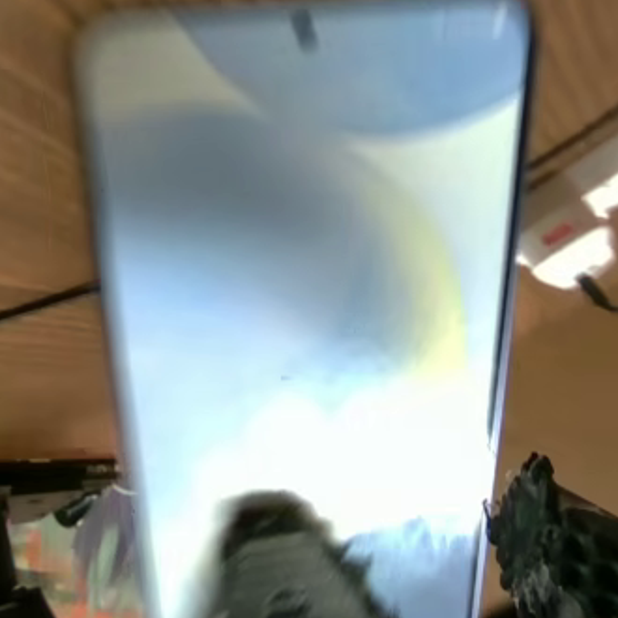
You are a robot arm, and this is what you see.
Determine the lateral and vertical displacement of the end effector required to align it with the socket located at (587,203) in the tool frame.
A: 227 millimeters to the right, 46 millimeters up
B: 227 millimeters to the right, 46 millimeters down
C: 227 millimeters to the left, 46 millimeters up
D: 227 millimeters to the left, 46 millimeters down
B

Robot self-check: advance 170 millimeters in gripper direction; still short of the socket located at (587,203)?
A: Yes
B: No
A

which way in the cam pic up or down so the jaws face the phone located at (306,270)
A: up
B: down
A

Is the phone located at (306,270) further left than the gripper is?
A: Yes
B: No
B

